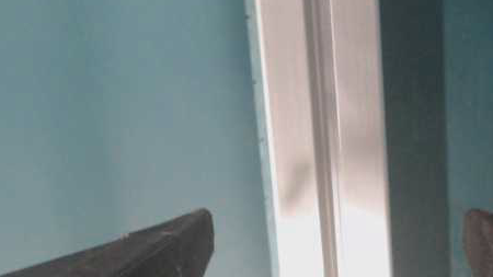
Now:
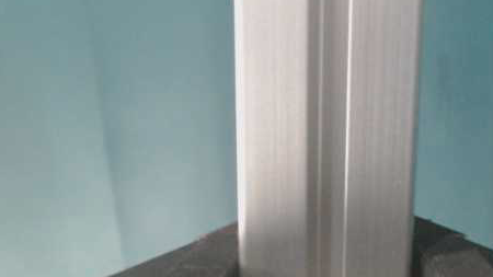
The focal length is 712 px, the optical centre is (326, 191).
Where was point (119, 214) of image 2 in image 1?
out of view
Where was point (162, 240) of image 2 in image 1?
out of view
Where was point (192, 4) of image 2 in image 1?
[9, 116]
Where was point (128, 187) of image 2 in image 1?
out of view
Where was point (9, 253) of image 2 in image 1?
out of view
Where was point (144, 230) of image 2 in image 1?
out of view
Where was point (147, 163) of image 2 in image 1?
out of view
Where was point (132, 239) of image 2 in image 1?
out of view
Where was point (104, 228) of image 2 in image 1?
out of view
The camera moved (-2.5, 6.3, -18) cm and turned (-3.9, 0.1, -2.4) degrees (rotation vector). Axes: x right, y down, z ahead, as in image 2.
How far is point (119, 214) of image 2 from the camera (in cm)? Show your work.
Same point in image 1: out of view, so can't triangulate
Depth by eye ~ 45.2 cm
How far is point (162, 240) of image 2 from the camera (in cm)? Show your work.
Same point in image 1: out of view, so can't triangulate
Depth by eye ~ 45.7 cm
